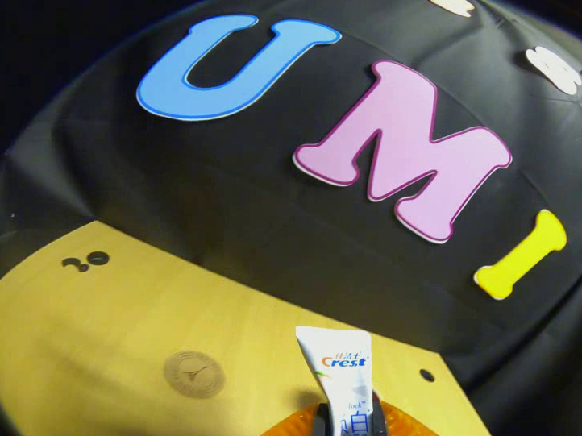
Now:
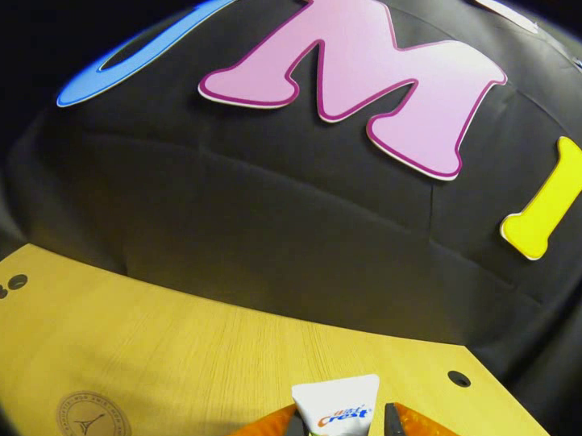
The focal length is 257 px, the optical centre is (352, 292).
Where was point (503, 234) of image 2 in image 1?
[475, 279]
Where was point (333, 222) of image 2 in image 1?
[362, 261]
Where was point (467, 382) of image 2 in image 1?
[433, 379]
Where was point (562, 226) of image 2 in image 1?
[527, 278]
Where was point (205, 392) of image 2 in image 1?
[270, 355]
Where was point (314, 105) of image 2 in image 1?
[366, 186]
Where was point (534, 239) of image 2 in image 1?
[501, 285]
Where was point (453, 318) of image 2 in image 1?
[433, 332]
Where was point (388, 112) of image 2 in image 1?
[412, 195]
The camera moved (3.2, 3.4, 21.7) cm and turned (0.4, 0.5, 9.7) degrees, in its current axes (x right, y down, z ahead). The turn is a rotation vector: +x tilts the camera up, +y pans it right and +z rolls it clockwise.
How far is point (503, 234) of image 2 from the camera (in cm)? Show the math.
Same point in image 1: (475, 279)
Lens distortion: too large to triangulate
Depth ≈ 39.9 cm
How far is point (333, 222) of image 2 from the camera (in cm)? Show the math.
Same point in image 1: (362, 261)
Lens distortion: too large to triangulate
Depth ≈ 34.4 cm
